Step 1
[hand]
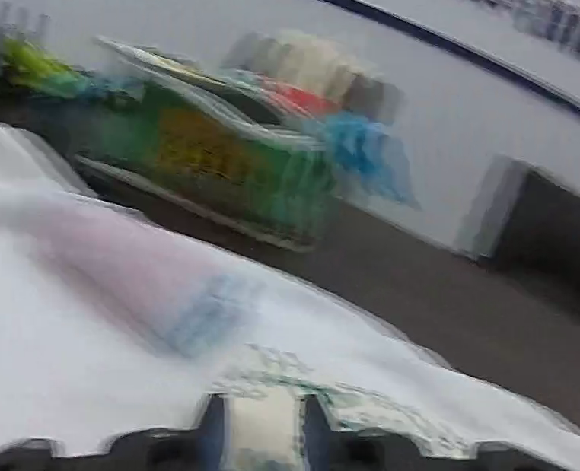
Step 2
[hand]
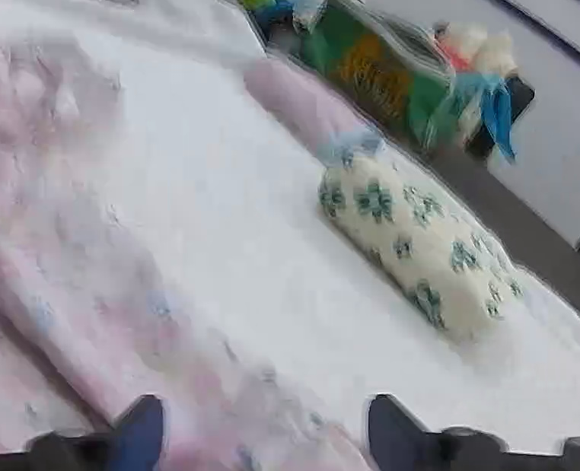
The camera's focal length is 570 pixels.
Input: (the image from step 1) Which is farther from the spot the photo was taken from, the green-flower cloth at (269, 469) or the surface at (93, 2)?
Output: My answer is the surface at (93, 2).
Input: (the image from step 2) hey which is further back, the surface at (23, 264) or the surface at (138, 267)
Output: The farther one is the surface at (138, 267).
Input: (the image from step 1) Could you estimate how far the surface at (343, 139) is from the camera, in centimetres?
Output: About 71.3 cm from the camera.
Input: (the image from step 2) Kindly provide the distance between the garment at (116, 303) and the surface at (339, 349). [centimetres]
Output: About 14.0 cm.
